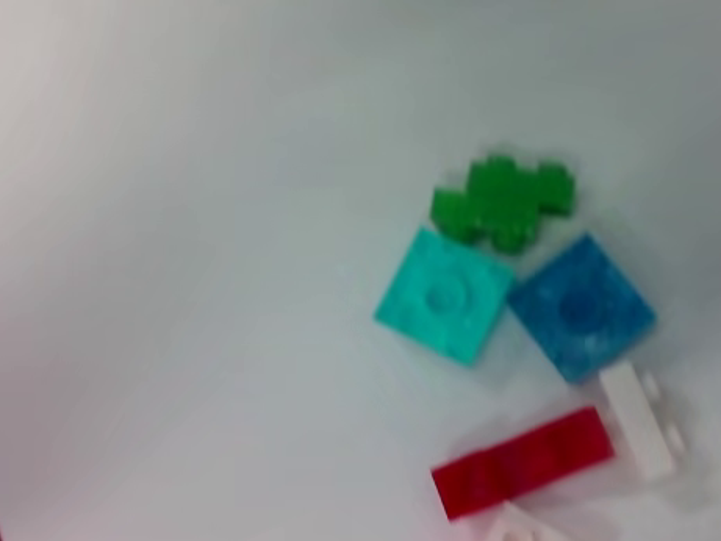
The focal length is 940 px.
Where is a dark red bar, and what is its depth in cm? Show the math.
Location: (474, 482)
Opposite edges: (439, 497), (605, 430)
Apparent size = √((605 − 439)² + (497 − 430)²) = 179 px
Real size ≈ 4.8 cm
Distance from the camera = focal length × real size / apparent size = 940 × 4.8 / 179 = 25.2 cm
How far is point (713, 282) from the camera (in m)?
0.270
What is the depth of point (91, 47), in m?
0.319
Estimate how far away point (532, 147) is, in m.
0.288
